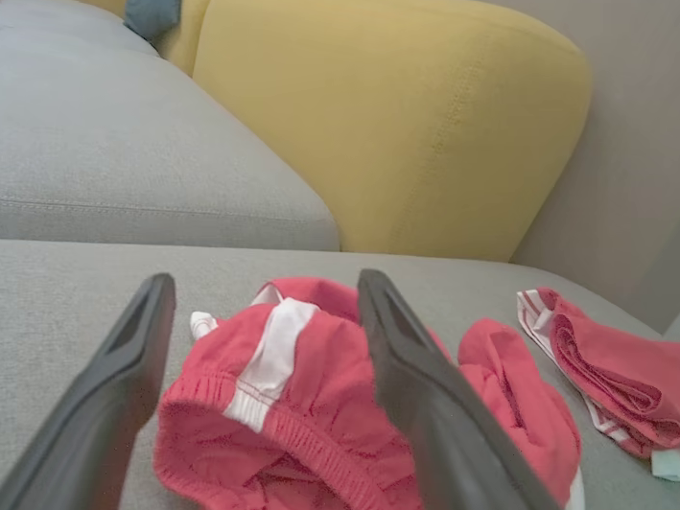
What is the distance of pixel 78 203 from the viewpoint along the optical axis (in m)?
0.491

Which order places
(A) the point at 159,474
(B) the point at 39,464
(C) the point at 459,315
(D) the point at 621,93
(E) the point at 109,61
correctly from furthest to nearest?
1. (E) the point at 109,61
2. (D) the point at 621,93
3. (C) the point at 459,315
4. (A) the point at 159,474
5. (B) the point at 39,464

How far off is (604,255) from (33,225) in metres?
0.814

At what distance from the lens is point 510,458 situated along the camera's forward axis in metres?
0.066

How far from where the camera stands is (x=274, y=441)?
0.214 m

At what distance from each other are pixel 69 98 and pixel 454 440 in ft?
2.666

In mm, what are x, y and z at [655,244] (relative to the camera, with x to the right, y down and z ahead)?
(452, -15, 746)

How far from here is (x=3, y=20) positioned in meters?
1.289

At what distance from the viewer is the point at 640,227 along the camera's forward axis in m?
0.760

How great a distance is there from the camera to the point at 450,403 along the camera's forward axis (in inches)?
2.91

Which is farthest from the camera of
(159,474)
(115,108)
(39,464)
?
(115,108)

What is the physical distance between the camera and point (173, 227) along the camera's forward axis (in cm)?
55.5

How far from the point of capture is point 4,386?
0.211 meters

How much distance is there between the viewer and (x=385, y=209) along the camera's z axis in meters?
0.727

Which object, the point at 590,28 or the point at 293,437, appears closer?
the point at 293,437

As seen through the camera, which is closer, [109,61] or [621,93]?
[621,93]

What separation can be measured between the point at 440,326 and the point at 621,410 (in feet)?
0.445

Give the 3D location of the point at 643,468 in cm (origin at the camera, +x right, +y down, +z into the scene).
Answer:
(20.6, 14.6, 35.1)

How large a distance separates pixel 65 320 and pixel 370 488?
0.654ft

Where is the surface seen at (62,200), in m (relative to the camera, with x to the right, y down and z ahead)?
(-0.309, -0.061, 0.482)

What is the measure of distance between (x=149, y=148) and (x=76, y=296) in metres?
0.380

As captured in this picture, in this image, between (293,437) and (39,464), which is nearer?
(39,464)

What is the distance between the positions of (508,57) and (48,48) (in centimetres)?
97.1
